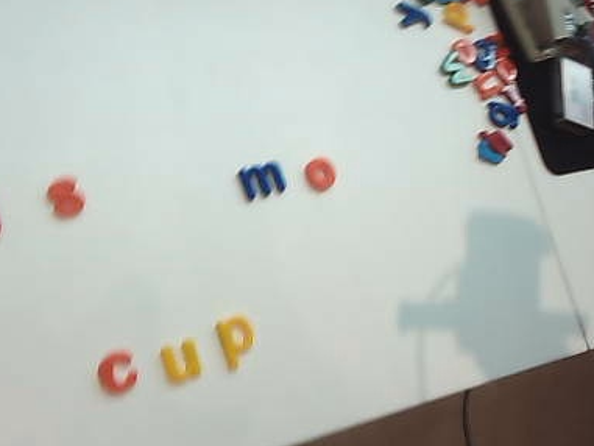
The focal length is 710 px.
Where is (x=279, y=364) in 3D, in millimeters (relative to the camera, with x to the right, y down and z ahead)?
(-12, 97, 485)

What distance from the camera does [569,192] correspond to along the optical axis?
2.213ft

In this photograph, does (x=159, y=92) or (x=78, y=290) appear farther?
(x=159, y=92)

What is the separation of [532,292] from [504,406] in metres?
0.976

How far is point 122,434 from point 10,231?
141mm

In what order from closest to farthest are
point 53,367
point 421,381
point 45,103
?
point 53,367
point 45,103
point 421,381

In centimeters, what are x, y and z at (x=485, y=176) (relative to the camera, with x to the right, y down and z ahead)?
(16.6, -4.0, 63.0)

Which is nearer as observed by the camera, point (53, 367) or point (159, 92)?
point (53, 367)

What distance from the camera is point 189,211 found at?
48.6 centimetres

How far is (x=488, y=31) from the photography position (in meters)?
0.684

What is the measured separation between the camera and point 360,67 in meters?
0.597

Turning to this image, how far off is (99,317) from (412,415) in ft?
3.506

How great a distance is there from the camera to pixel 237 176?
1.679ft

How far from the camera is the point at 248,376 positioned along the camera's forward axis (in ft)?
1.547

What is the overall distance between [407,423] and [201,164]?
101.9 cm

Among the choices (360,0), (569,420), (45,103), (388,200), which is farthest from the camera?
(569,420)

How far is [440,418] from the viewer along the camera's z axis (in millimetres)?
1418

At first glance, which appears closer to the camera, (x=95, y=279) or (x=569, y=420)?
(x=95, y=279)

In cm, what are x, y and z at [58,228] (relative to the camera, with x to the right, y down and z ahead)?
(-15.0, 0.3, 44.1)

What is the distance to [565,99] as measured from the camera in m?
0.681

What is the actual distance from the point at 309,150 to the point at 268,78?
64mm

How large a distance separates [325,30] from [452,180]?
6.56 inches

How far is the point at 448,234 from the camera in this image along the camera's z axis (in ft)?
1.935
